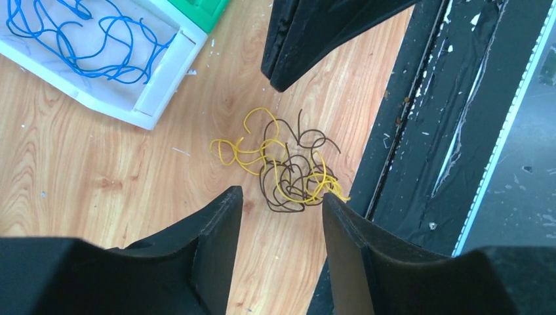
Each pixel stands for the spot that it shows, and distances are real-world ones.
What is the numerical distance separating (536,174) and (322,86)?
0.970ft

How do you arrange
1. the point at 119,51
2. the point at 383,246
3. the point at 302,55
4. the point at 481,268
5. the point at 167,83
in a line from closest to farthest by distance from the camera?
the point at 481,268, the point at 383,246, the point at 302,55, the point at 167,83, the point at 119,51

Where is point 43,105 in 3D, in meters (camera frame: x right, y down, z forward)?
(-0.280, -0.064, 0.327)

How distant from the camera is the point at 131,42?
30.8 cm

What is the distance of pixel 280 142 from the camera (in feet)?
1.13

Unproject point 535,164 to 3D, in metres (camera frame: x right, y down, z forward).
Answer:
(0.321, 0.005, 0.356)

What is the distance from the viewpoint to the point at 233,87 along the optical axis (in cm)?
33.3

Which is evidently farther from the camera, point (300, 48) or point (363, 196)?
point (363, 196)

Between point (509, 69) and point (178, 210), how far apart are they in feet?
1.44

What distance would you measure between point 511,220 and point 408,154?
0.16 meters

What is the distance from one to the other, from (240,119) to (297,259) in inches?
7.47

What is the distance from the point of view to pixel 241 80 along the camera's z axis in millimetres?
333

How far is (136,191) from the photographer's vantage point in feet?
1.12

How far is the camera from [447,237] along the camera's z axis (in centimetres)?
36.1

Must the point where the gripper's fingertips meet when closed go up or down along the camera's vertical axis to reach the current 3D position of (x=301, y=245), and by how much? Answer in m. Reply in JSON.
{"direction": "down", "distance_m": 0.090}

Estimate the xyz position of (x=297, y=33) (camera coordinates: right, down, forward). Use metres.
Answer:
(0.005, -0.042, 0.094)

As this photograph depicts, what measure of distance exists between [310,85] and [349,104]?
53 mm

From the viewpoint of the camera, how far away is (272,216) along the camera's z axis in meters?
0.35

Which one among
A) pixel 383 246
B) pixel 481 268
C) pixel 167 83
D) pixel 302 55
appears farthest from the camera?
pixel 167 83

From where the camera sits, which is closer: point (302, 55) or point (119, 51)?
point (302, 55)

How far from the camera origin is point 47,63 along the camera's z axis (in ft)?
0.86

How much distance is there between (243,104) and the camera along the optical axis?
0.34 meters

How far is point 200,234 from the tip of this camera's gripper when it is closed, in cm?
6.8

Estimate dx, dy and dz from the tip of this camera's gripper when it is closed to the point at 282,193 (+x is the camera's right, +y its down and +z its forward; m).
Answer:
(0.000, 0.022, 0.199)

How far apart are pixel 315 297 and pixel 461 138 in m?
0.28

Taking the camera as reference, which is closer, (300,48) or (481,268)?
(481,268)

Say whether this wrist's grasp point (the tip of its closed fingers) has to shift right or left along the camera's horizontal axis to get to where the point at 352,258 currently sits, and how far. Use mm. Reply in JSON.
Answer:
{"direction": "right", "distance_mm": 21}
